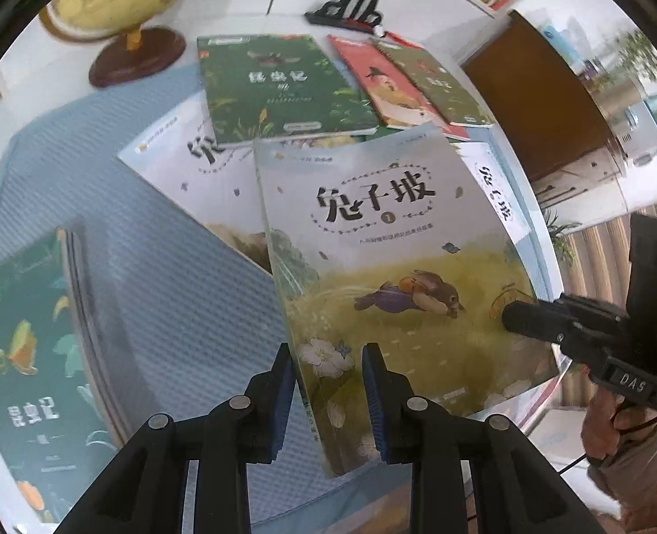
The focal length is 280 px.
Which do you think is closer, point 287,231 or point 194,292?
point 287,231

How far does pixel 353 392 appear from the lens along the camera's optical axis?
117 millimetres

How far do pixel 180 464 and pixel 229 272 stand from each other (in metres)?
0.15

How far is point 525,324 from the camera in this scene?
124mm

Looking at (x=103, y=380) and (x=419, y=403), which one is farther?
(x=103, y=380)

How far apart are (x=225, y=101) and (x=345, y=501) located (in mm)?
393

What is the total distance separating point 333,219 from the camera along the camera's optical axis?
17.4cm

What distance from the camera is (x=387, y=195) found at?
7.37 inches

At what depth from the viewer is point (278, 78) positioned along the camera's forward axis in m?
0.25

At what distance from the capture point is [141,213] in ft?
0.59

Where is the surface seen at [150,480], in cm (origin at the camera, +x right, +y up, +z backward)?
(-4.3, -5.0, -4.0)

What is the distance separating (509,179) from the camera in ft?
1.25

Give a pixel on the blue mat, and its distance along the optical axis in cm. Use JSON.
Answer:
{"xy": [153, 273], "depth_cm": 17.7}

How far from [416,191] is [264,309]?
0.14 metres

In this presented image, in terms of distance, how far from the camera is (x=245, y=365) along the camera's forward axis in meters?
0.19

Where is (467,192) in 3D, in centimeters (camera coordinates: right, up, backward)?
(10.0, 5.4, -17.5)

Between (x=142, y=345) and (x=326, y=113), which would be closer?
(x=142, y=345)

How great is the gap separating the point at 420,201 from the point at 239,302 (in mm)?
149
